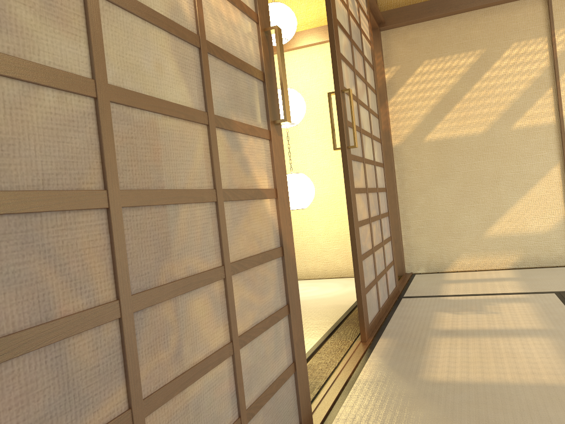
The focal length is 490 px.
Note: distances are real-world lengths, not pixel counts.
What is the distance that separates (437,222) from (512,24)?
1.77 m

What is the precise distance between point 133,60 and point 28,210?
383 mm

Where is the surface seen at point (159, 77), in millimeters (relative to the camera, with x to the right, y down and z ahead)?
(-247, -271, 983)

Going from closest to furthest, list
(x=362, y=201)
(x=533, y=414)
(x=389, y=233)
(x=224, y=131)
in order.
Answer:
1. (x=224, y=131)
2. (x=533, y=414)
3. (x=362, y=201)
4. (x=389, y=233)

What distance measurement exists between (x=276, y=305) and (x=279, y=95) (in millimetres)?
2848

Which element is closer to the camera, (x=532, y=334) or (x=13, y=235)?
(x=13, y=235)

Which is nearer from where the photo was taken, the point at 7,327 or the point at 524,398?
the point at 7,327

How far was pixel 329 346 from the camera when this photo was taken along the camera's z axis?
2.50m

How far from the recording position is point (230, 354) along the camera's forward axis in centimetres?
114

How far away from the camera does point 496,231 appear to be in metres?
4.22

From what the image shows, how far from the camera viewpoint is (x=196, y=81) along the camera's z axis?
1.12 metres

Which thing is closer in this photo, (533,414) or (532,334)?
(533,414)

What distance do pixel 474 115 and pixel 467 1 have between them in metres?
0.95

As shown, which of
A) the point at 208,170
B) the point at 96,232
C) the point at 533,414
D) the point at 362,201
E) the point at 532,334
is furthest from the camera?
the point at 362,201

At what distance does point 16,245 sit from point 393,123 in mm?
4163

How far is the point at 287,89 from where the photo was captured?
1550 mm

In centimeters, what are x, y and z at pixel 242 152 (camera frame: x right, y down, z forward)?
(-11, -16, 132)

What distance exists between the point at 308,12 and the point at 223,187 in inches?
156

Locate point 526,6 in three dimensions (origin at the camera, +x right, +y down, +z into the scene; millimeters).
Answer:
(2024, -1704, 4057)

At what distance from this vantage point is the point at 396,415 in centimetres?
161

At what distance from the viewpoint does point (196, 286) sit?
1028 millimetres

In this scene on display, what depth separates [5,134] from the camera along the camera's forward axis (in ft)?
2.09

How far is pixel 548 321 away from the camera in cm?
248
